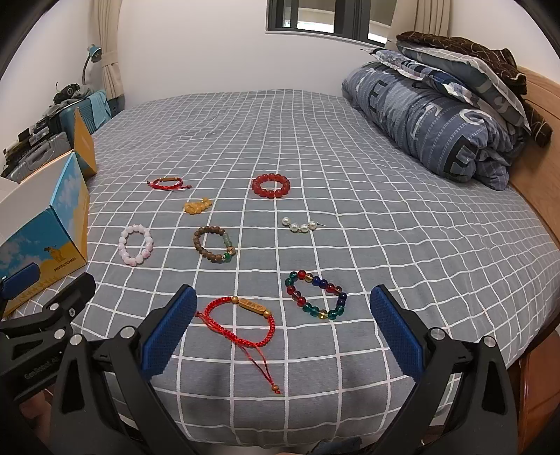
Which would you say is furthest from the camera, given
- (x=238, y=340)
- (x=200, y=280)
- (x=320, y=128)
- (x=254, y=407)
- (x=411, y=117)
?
(x=320, y=128)

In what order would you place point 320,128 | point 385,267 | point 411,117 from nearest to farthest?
1. point 385,267
2. point 411,117
3. point 320,128

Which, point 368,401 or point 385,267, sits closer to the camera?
point 368,401

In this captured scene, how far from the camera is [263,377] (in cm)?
15.5

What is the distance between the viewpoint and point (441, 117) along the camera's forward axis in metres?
0.42

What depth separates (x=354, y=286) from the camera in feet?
0.78

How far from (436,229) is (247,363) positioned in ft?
1.16

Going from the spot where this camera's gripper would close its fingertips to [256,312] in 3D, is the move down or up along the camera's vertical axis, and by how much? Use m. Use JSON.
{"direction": "down", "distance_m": 0.049}

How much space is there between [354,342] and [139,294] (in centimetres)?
24.3

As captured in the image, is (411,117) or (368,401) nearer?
(368,401)

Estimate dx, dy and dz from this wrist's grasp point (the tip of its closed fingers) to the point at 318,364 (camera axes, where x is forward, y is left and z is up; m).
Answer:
(0.037, -0.028, -0.087)

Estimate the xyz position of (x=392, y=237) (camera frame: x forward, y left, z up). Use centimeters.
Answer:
(30.2, -16.3, -1.4)

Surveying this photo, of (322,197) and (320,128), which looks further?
(320,128)

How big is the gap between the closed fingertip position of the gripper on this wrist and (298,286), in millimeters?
115

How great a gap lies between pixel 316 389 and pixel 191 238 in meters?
0.24

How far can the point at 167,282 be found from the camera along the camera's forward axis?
0.726ft

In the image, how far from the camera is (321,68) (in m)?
0.96

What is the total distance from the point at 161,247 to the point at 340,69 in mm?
1254

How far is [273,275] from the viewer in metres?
0.25

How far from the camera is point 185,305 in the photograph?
9.3cm

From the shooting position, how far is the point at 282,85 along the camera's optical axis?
3.378ft

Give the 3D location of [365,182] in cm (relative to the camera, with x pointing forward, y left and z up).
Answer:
(42.5, -16.7, 9.6)

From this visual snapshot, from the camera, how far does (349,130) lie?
74.7cm

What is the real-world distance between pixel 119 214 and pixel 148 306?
217 mm

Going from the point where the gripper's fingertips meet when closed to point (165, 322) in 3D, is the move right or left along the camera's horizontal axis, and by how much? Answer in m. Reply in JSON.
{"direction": "left", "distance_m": 0.051}

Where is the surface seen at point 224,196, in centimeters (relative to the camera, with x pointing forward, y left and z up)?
(35.6, 10.4, 5.4)

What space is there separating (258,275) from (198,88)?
4.100ft
